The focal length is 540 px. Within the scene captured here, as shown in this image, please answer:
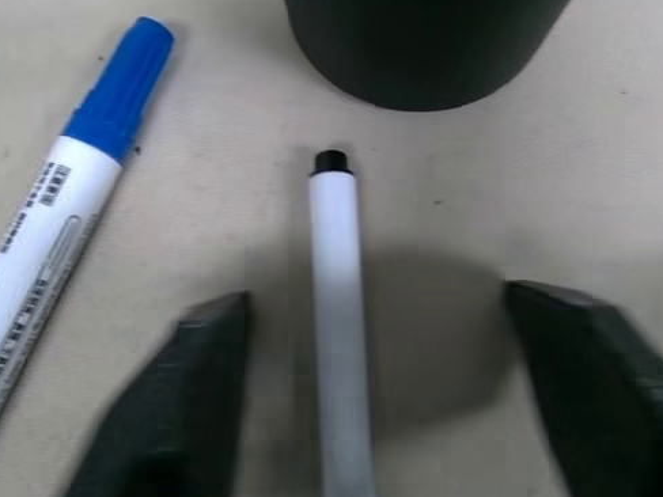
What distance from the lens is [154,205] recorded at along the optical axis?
0.12 meters

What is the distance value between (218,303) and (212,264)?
1.5 cm

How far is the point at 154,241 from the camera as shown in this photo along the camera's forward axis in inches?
4.53

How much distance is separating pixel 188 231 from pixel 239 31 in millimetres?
50

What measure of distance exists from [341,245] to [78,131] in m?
0.06

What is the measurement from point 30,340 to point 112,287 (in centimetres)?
1.8

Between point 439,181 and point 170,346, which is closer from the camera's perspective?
point 170,346

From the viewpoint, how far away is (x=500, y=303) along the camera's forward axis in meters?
0.11

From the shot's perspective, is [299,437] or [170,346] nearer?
[170,346]

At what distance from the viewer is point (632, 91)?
123 millimetres

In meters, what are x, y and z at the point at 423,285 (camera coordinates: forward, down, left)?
(0.112, 0.008, -0.019)

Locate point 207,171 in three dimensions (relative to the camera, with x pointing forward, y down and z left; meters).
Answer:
(0.118, -0.017, 0.027)

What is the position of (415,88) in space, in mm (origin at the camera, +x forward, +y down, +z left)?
(112, -34, -18)

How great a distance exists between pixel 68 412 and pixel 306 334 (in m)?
0.05

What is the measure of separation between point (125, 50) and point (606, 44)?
11.1cm

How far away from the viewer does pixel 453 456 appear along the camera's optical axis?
10.4 centimetres

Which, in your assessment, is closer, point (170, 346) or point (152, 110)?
point (170, 346)

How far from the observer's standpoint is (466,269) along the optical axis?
113 millimetres

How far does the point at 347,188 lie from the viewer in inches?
4.32

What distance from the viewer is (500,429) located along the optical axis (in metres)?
0.10

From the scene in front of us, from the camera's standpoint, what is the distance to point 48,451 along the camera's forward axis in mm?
104
